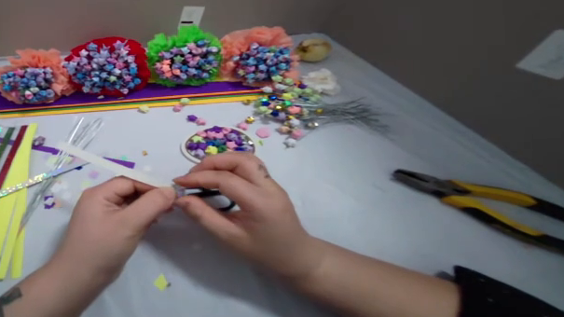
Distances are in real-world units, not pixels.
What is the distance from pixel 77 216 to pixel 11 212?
130 millimetres

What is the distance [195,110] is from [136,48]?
0.488 ft

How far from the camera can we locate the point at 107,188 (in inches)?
8.92

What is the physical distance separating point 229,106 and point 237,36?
0.146 m

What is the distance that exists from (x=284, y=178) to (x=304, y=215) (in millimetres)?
52

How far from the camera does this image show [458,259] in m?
0.403

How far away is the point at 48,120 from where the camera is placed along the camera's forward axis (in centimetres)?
32.8

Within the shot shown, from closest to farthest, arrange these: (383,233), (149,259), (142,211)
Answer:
1. (142,211)
2. (149,259)
3. (383,233)

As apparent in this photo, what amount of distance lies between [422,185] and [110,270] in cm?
35.3

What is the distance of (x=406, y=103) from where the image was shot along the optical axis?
1.830ft

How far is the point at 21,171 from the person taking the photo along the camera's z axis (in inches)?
11.11

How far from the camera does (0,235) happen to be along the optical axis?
0.246 metres

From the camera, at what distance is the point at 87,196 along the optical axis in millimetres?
222

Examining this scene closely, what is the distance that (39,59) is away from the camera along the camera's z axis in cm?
28.4

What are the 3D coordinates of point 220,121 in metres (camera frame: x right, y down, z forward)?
(-0.074, -0.062, 0.419)

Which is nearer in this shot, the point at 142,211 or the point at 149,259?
the point at 142,211

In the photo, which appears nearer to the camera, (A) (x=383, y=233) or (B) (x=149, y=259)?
(B) (x=149, y=259)

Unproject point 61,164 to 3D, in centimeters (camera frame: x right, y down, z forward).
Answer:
(-25.1, 2.6, 30.7)

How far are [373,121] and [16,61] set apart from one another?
0.509 metres

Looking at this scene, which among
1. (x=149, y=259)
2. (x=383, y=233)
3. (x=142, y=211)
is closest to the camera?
(x=142, y=211)

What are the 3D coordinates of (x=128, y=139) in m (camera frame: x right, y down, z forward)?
(-0.185, -0.021, 0.357)

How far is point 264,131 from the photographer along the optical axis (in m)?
0.438
